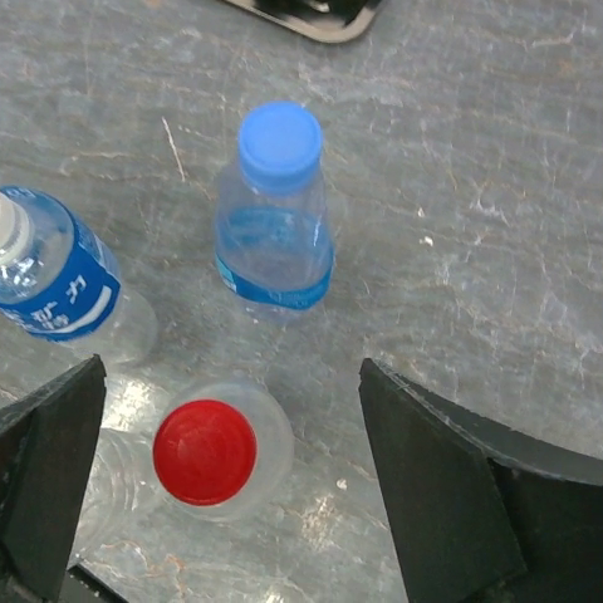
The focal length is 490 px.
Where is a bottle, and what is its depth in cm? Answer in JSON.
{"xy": [274, 250], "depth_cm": 24.1}
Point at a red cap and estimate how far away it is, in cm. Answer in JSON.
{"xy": [205, 442], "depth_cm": 14.7}
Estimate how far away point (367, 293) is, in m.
0.391
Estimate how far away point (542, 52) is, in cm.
44.1
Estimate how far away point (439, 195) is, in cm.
40.9
